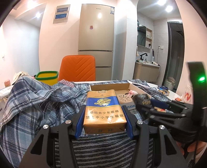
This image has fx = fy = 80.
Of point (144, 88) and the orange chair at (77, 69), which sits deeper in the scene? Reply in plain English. The orange chair at (77, 69) is further.
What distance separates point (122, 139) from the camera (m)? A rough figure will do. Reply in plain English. Maybe 0.14 m.
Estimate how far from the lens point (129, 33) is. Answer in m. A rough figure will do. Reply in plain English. About 1.11 m.
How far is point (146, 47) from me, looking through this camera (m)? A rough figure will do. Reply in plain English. The camera is 1.70 m from point (146, 47).
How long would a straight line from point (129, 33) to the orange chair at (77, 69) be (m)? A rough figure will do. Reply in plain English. Approximately 1.12 m.
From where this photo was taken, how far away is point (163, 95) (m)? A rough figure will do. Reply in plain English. That's 0.35 m.
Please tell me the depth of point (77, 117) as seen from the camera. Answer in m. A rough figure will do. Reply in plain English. 0.08 m.
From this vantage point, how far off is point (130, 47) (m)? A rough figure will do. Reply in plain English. Roughly 1.23 m.
